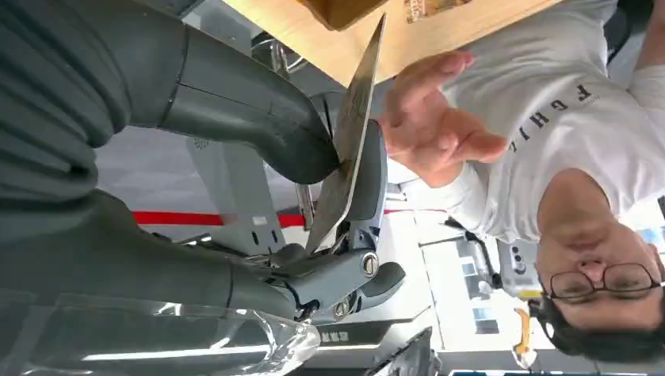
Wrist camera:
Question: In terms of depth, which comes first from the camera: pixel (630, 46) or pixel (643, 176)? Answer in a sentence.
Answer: Measured from the camera, the closer of pixel (630, 46) and pixel (643, 176) is pixel (643, 176).

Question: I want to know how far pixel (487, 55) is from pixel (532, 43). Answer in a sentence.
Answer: Measured in 3D, the distance from pixel (487, 55) to pixel (532, 43) is 8.5 cm.

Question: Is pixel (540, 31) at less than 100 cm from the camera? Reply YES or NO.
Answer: YES.

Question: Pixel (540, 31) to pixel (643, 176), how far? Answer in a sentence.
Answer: A string stretched from pixel (540, 31) to pixel (643, 176) would measure 34.4 cm.

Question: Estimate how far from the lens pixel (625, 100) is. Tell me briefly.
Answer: Judging by eye, pixel (625, 100) is 65.8 cm from the camera.

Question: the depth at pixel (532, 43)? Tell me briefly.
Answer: Pixel (532, 43) appears at a camera distance of 70.2 cm.

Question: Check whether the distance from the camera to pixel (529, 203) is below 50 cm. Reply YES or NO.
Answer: NO.

